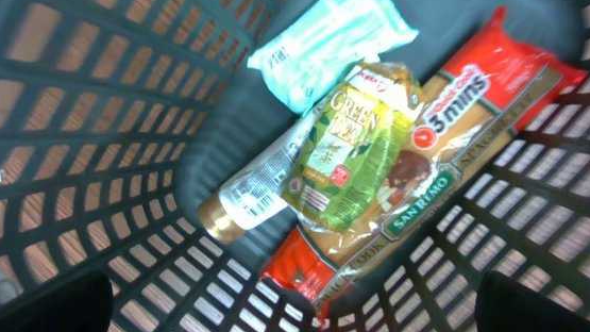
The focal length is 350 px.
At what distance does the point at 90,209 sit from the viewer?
0.810ft

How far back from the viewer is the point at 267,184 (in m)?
0.304

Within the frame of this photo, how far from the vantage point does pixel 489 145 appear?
0.279m

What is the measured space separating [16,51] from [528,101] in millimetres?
326

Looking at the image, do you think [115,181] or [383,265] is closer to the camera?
[115,181]

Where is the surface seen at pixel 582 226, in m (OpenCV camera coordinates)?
(0.155, 0.032, 0.187)

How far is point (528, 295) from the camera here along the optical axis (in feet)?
0.242

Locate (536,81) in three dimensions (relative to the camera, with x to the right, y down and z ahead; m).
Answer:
(0.186, -0.065, 0.268)

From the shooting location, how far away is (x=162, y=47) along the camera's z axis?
8.38 inches

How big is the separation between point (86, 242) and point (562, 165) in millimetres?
328

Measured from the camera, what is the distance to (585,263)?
0.173 metres

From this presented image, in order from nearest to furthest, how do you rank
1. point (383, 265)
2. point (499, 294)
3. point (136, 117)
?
point (499, 294) → point (136, 117) → point (383, 265)

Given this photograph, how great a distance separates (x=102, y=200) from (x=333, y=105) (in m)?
0.194

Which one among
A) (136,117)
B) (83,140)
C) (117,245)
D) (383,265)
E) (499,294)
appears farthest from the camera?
(383,265)

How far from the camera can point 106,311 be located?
92mm

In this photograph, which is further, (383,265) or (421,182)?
(383,265)

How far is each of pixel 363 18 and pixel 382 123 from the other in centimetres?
9.5

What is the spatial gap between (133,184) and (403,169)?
226 millimetres

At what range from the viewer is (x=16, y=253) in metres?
0.195

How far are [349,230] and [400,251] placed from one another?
74 mm

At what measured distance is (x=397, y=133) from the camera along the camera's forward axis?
269 mm

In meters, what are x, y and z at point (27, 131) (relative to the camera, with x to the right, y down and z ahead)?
(-0.134, -0.017, 0.168)
